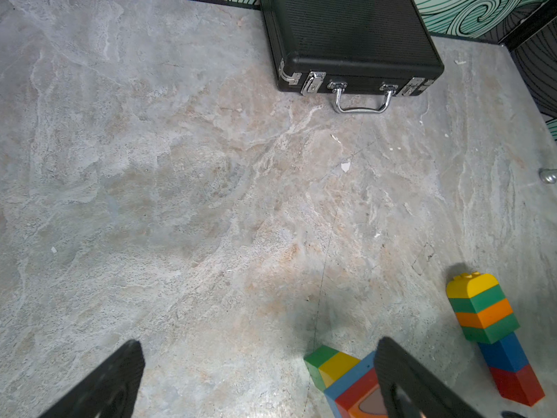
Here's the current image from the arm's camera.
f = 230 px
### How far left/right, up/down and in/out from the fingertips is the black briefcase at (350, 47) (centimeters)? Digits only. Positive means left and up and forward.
-14.4, +14.0, +37.9

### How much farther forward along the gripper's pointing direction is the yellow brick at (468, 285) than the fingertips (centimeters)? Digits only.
18.9

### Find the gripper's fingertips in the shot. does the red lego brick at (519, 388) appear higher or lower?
lower

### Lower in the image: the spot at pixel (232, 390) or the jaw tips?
the spot at pixel (232, 390)

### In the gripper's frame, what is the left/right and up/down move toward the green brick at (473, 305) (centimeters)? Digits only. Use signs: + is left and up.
-29.4, -16.2

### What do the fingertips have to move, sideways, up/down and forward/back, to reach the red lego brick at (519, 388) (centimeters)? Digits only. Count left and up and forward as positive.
-33.8, -23.7, +11.2

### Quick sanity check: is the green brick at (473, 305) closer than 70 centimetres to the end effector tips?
yep

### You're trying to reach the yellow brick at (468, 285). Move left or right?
right

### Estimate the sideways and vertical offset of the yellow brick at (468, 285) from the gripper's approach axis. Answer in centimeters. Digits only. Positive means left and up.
-29.5, -14.4

